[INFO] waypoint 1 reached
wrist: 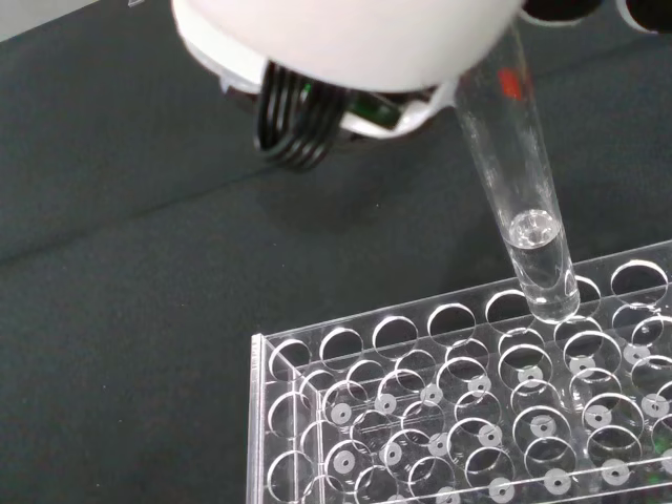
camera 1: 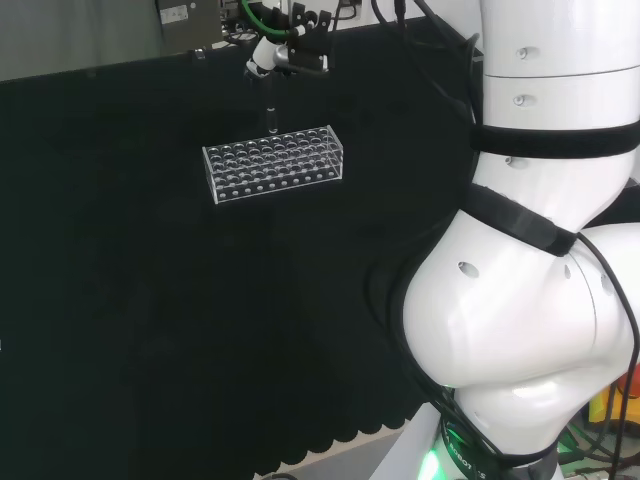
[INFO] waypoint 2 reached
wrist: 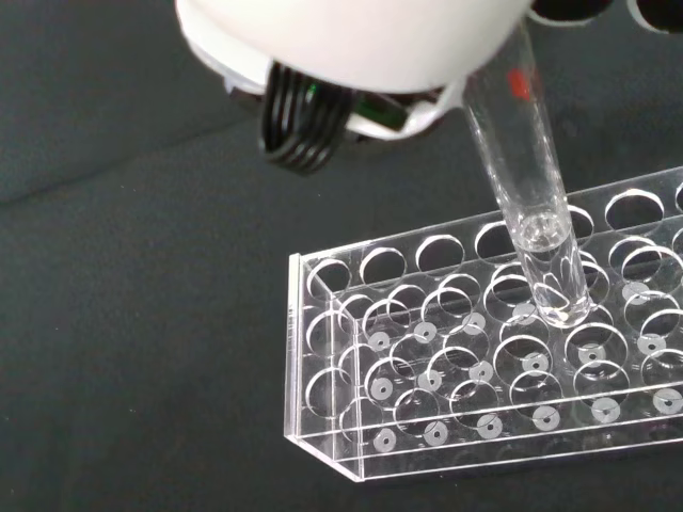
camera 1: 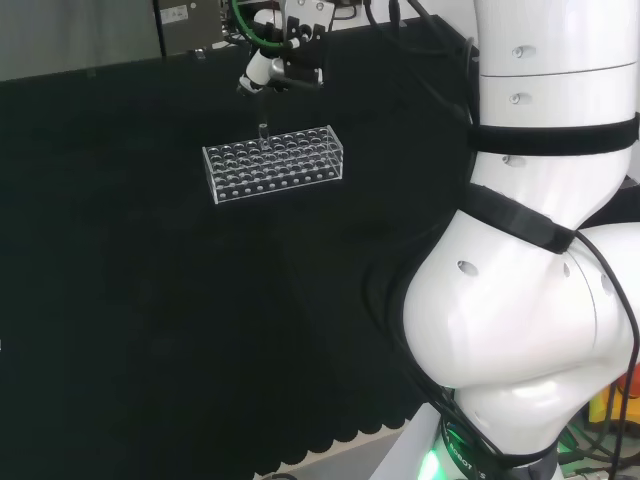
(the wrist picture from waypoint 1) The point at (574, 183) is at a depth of 14.1 in.
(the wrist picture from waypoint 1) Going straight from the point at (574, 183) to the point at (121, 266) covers 12.0 in.
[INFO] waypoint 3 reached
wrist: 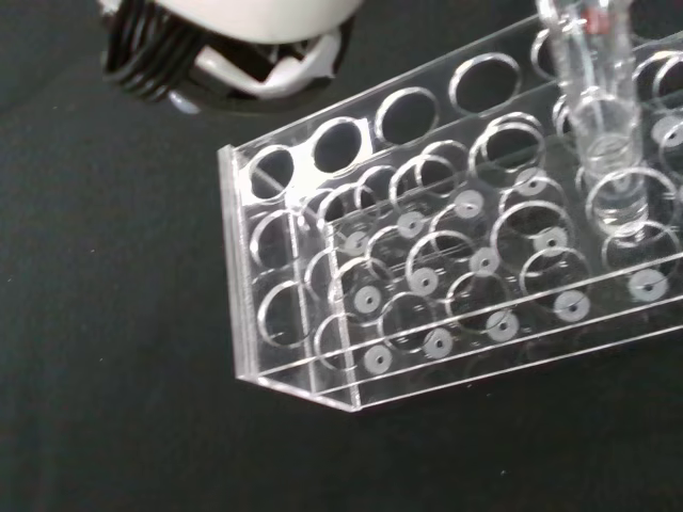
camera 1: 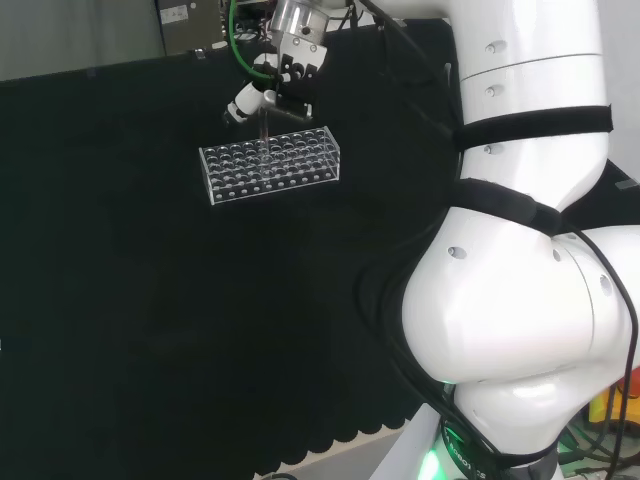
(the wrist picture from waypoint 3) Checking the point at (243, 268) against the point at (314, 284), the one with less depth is the point at (243, 268).
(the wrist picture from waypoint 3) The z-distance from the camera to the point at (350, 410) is 9.6 in.
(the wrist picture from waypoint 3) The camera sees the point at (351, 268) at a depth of 10.2 in.
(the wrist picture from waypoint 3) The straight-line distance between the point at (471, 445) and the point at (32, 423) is 8.6 in.
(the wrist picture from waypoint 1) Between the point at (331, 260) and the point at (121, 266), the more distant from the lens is the point at (121, 266).
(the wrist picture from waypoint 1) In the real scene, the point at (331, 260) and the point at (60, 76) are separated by 15.7 in, point to point.
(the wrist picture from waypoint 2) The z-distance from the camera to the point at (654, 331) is 10.8 in.
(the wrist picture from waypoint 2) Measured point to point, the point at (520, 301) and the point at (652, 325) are 2.2 in apart.
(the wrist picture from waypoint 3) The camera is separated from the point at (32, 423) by 12.7 in.
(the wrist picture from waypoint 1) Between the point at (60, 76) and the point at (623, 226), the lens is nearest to the point at (623, 226).
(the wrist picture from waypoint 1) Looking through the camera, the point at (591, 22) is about 16.4 in away.
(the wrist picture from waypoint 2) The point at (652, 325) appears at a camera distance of 10.8 in.
